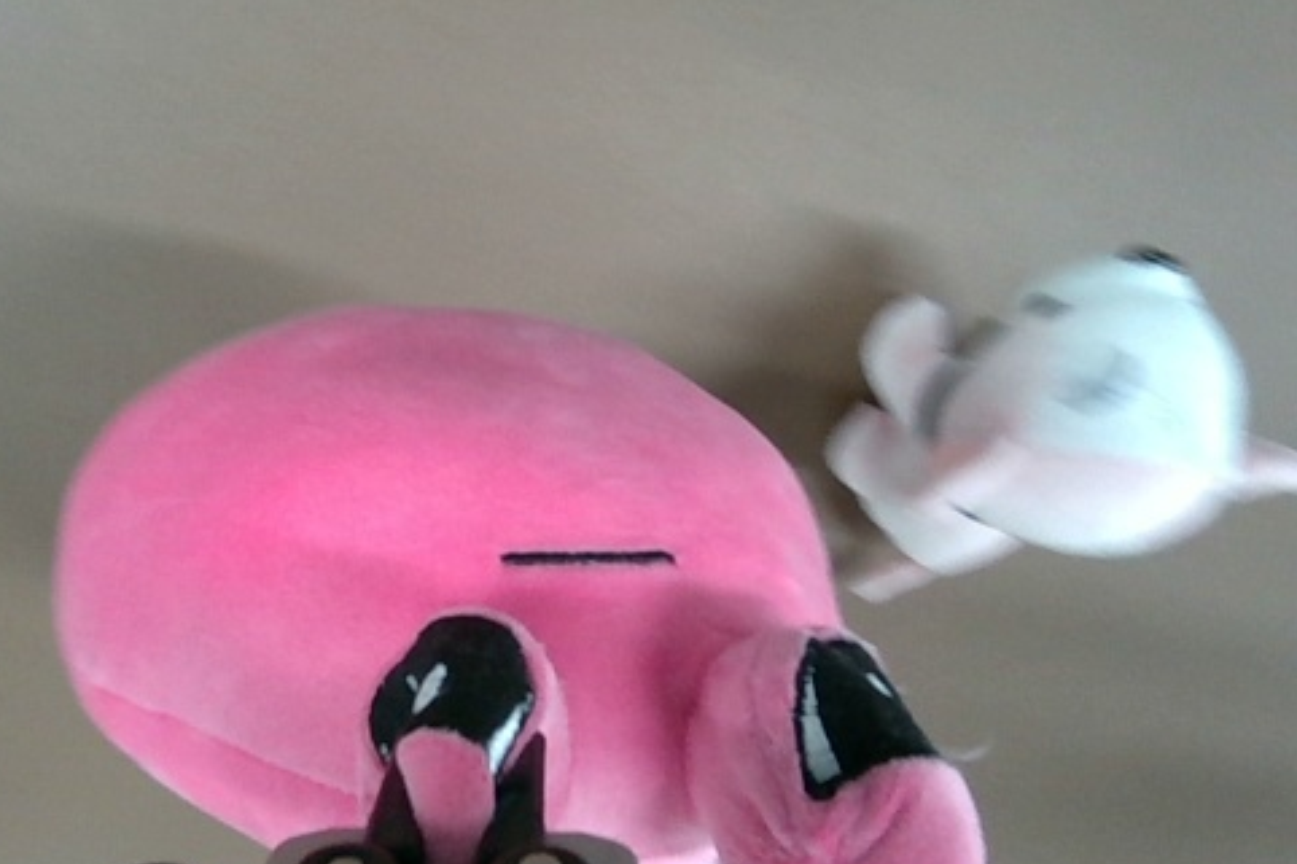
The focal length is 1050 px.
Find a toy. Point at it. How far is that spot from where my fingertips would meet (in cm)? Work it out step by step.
Where the fingertips would meet: pixel (467, 831), depth ~ 16.4 cm
Toy: pixel (1077, 426), depth ~ 35.3 cm
Ahead = object depth - fingertip depth = 35.3 - 16.4 = 18.9 cm
Right of the fingertips ~ 19.6 cm
Down from the fingertips ~ -6.6 cm
Straight-line distance = sqrt(ahead**2 + right**2 + down**2) = sqrt(18.9**2 + 19.6**2 + (-6.6)**2) = 28.0 cm
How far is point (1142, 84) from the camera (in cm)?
48.8
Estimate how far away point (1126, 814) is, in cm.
60.0
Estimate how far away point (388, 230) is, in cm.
45.6
